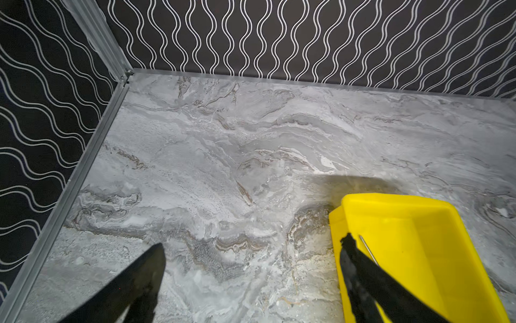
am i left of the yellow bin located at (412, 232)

yep

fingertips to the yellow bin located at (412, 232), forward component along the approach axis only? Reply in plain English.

Only counting the approach direction, the yellow bin located at (412, 232) is forward of the fingertip plane by 170 millimetres.

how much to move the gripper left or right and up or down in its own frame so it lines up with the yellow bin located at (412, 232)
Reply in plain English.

The sideways and vertical offset from the gripper's axis to the yellow bin located at (412, 232) is 287 millimetres right and 178 millimetres down.

